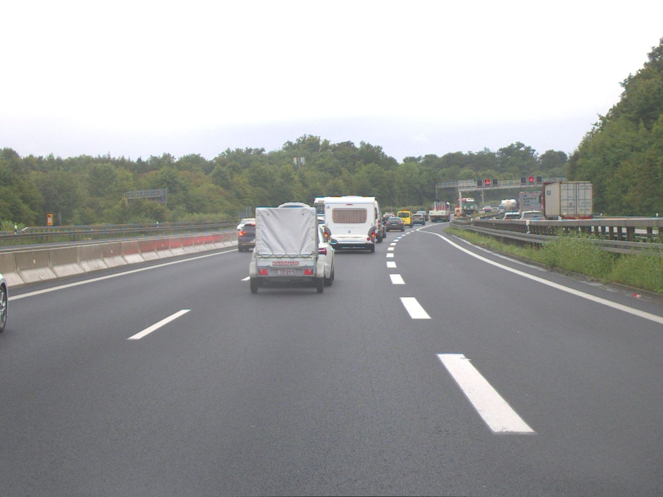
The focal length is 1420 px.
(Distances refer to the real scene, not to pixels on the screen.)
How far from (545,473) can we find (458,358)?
23.1 feet

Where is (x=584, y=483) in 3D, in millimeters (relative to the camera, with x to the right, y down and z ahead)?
(1487, 1374, 8325)

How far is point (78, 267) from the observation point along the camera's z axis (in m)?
38.1

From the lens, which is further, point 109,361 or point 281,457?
point 109,361

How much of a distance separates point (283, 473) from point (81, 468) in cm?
128

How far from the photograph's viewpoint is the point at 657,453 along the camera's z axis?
9.44 metres

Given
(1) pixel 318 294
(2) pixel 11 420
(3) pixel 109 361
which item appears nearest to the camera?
(2) pixel 11 420

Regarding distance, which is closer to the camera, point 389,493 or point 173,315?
point 389,493

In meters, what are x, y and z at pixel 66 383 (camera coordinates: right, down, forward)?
(-2.50, 1.27, 13.43)

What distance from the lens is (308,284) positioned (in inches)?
1128

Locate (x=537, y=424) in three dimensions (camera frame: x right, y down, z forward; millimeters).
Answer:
(1554, 1323, 10702)

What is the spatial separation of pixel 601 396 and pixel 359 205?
167ft

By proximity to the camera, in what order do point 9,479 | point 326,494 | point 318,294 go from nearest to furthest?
point 326,494
point 9,479
point 318,294

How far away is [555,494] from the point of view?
314 inches

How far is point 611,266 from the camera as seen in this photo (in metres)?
36.6

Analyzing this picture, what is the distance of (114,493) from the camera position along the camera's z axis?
8088 millimetres

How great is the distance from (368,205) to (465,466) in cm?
5429

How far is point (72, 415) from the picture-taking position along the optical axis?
11.1 meters

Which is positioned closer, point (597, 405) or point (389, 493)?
point (389, 493)

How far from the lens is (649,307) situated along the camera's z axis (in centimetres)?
2511

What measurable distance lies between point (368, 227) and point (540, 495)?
5525 centimetres

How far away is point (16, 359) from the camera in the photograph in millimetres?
15585

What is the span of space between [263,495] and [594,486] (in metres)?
1.92
